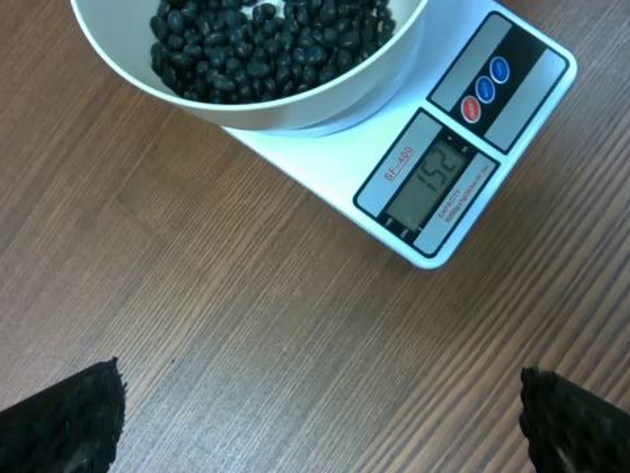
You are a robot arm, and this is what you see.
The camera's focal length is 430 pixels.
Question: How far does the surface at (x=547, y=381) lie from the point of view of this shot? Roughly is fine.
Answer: I'd estimate 9 cm.

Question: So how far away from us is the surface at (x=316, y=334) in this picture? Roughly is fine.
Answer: That's 25 cm.

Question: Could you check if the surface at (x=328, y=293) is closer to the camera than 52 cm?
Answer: Yes.

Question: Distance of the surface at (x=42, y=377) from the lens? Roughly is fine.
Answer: Around 27 cm.

